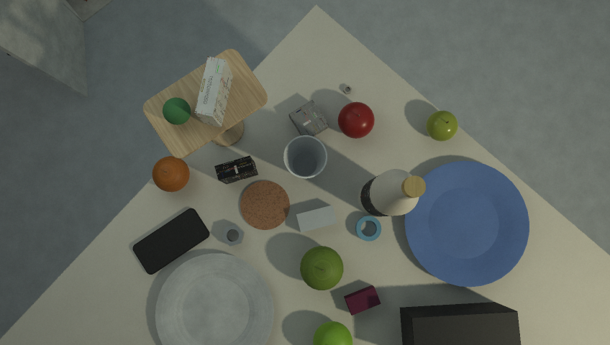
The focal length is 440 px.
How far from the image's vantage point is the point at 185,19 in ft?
5.579

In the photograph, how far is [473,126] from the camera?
1.669 m

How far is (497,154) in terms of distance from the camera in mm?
1658

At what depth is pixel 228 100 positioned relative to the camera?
2.336ft

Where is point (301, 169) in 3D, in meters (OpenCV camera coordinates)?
(-0.007, -0.005, 0.896)

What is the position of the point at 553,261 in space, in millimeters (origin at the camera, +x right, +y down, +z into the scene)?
(504, 182, 886)

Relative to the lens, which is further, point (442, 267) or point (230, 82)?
point (442, 267)

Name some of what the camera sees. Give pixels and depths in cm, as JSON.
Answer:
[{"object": "plate", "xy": [214, 303], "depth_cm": 86.4}, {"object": "nut", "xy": [226, 232], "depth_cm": 86.3}, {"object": "block", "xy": [316, 218], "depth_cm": 86.3}, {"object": "bottle", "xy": [390, 193], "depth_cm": 66.6}]

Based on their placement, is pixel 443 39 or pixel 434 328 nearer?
pixel 434 328

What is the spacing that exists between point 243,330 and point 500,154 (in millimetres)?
1236

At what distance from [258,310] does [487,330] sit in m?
0.424

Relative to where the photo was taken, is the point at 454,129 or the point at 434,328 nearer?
the point at 434,328

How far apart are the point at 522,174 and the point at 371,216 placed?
1.043m

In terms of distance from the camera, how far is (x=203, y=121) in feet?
2.259

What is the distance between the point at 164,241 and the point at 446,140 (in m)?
0.601

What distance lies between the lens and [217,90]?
2.092 ft

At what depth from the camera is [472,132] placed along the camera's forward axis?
1666 mm

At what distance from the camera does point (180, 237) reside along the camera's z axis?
87.3cm
